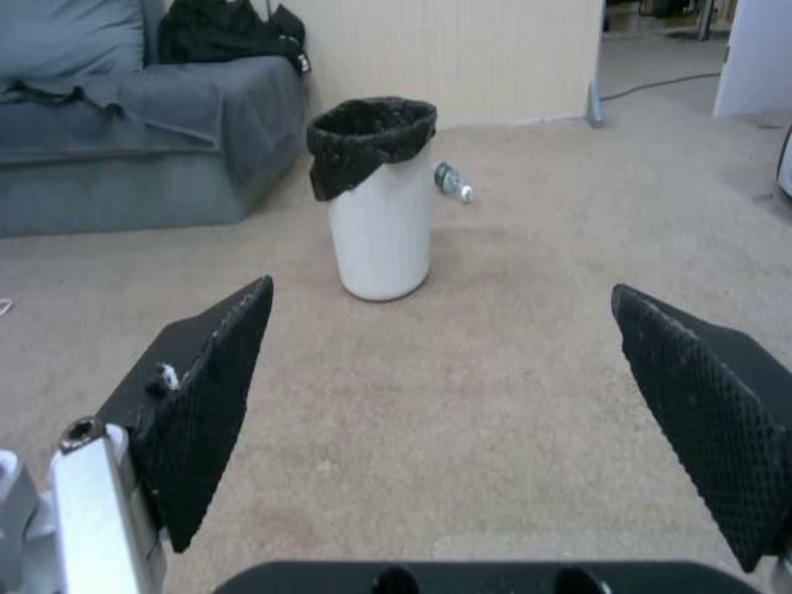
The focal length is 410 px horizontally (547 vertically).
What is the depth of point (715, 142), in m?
1.354
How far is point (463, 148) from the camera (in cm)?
153.8
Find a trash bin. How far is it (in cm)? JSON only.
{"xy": [367, 145], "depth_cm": 69.1}
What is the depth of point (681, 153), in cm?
129.2
